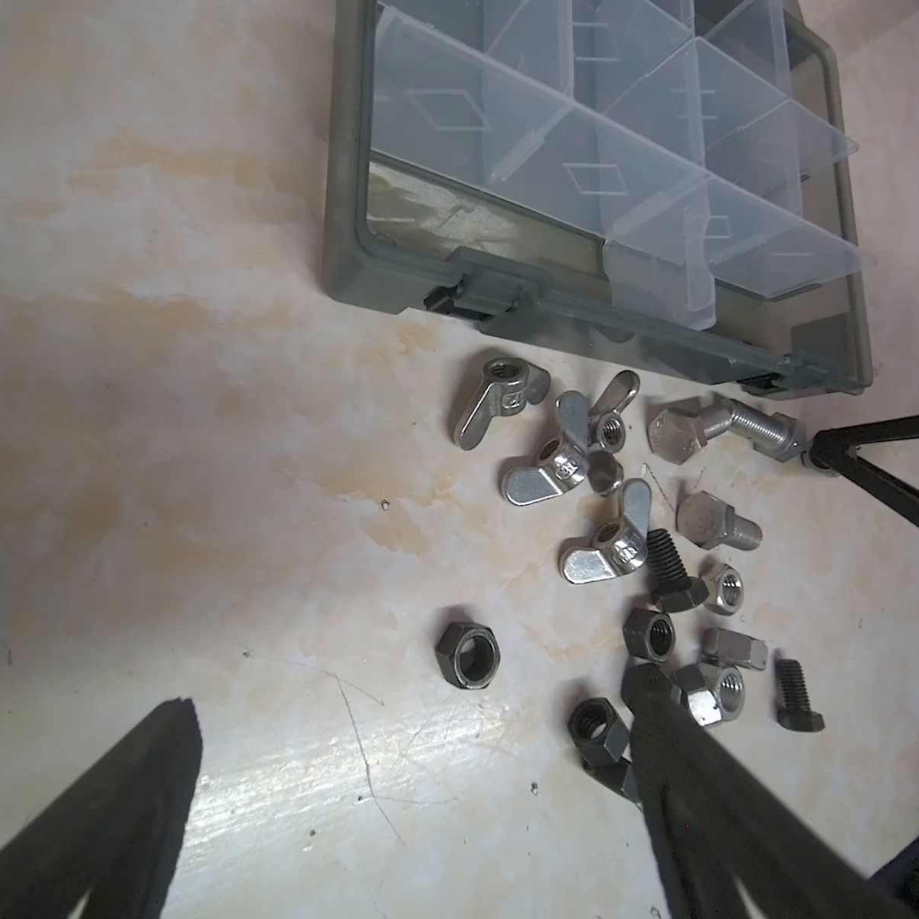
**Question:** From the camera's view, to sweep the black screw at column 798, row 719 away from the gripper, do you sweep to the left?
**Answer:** no

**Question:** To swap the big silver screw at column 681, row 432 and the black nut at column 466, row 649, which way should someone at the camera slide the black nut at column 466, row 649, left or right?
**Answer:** right

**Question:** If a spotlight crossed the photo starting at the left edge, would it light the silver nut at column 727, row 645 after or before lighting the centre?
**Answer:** after

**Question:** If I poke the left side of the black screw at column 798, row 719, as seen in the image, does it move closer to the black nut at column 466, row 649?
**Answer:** no

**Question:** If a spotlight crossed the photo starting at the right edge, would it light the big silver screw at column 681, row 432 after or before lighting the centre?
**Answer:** before

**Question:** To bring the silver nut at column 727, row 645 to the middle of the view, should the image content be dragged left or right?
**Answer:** left

